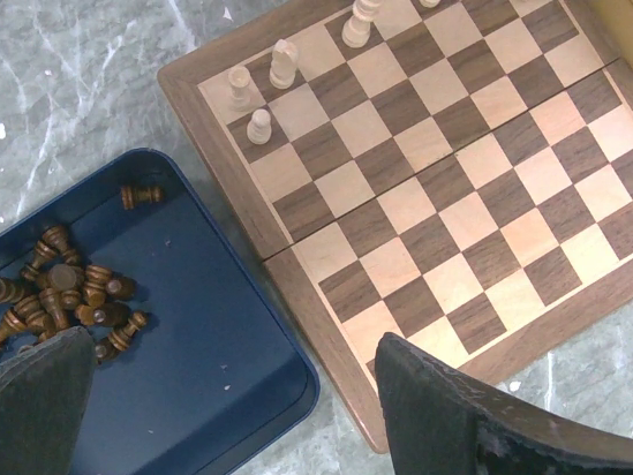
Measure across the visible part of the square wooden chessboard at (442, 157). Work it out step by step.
Physical span: about 28.3 cm
Endpoints: (265, 264), (614, 55)
Span in the image = sqrt((614 - 265)^2 + (264 - 55)^2) = 407 px
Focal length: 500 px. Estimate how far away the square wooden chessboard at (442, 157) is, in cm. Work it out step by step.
Distance from the camera = focal length * physical span / span in the image = 500 * 28.3 / 407 = 34.8 cm
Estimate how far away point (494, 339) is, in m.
0.322
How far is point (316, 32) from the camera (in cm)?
33.2
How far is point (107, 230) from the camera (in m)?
0.336
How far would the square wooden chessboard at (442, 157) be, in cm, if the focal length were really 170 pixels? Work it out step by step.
Distance from the camera = focal length * physical span / span in the image = 170 * 28.3 / 407 = 11.8 cm
